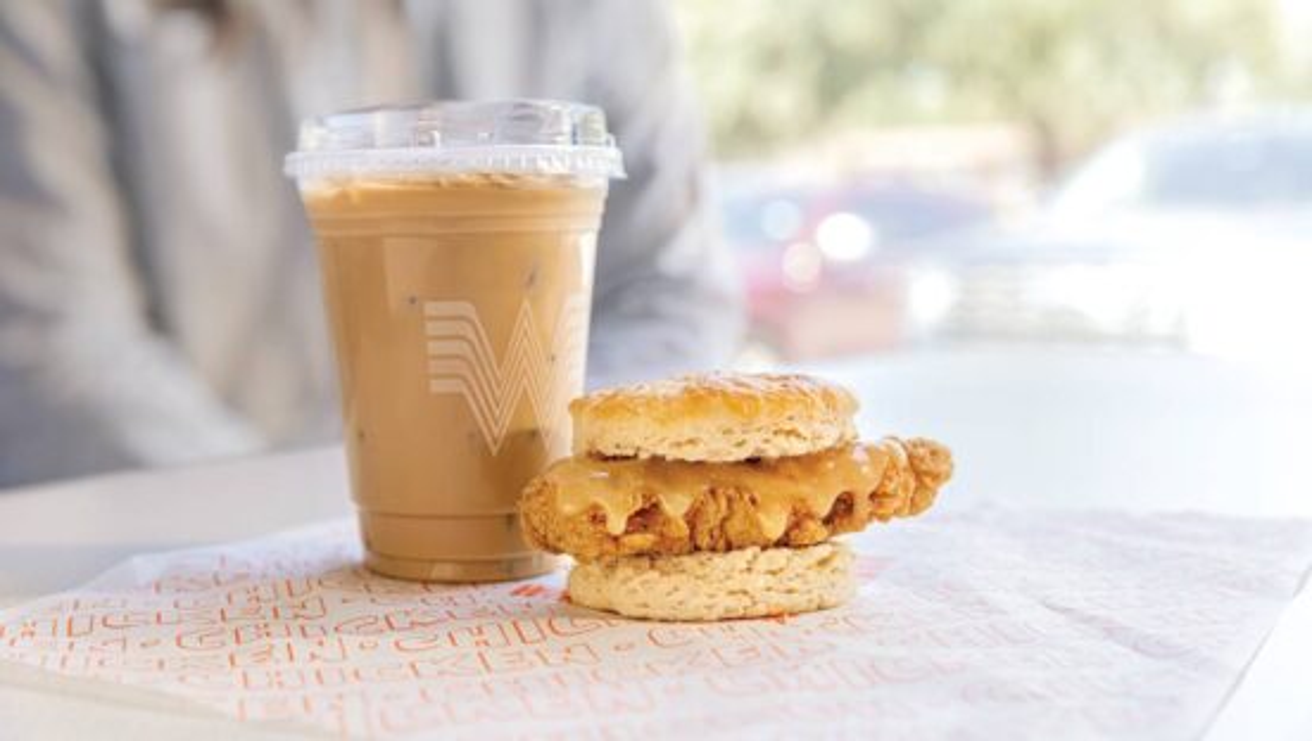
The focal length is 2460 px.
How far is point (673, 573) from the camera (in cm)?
68.1
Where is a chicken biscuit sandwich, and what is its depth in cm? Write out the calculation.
Location: (721, 497)
Endpoints: (526, 516), (949, 473)
Size in pixels = sqrt((949 - 526)^2 + (516 - 473)^2) = 425 px
Real size: about 11.8 cm
Distance from the camera = focal length * real size / size in pixels = 2460 * 11.8 / 425 = 68.3 cm
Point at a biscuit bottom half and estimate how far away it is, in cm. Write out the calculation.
Location: (716, 583)
Endpoints: (569, 590), (854, 578)
Size in pixels = sqrt((854 - 569)^2 + (590 - 578)^2) = 285 px
Real size: about 7.9 cm
Distance from the camera = focal length * real size / size in pixels = 2460 * 7.9 / 285 = 68.2 cm
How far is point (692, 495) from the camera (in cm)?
67.4
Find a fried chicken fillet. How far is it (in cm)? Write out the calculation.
Location: (730, 499)
Endpoints: (521, 514), (949, 476)
Size in pixels = sqrt((949 - 521)^2 + (514 - 476)^2) = 430 px
Real size: about 11.9 cm
Distance from the camera = focal length * real size / size in pixels = 2460 * 11.9 / 430 = 68.1 cm
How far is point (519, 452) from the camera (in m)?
0.742
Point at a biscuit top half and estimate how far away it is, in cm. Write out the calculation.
Location: (714, 419)
Endpoints: (574, 423), (854, 412)
Size in pixels = sqrt((854 - 574)^2 + (423 - 412)^2) = 280 px
Real size: about 7.8 cm
Distance from the camera = focal length * real size / size in pixels = 2460 * 7.8 / 280 = 68.5 cm
